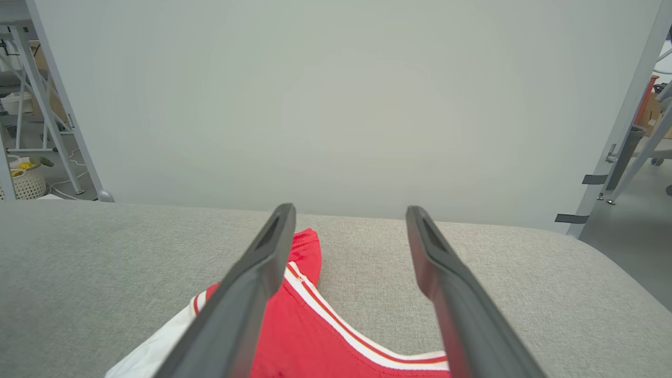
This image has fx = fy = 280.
Depth of the surface at (397, 75) from the viewer?
A: 0.25 meters
B: 0.12 meters
C: 0.50 meters
D: 0.06 meters
=> C
Quick check: how far is the surface at (300, 285) from the surface at (75, 52)?
A: 0.76 meters
B: 0.42 meters
=> A
How much distance separates the camera from the surface at (75, 52)?
A: 0.59 meters
B: 0.30 meters
=> A
Check: the surface at (73, 25) nearer than 0.96 meters to camera?
A: No
B: Yes
=> B
Depth to the surface at (186, 103), please.
A: 2.47 meters
B: 1.22 meters
C: 0.60 meters
=> C
how much deeper in the frame is the surface at (641, 193) than the surface at (491, 329)
A: 0.77 meters
B: 0.42 meters
C: 1.40 meters
=> C
i need the depth for the surface at (300, 285)
A: 0.24 meters
B: 0.44 meters
C: 0.14 meters
=> A
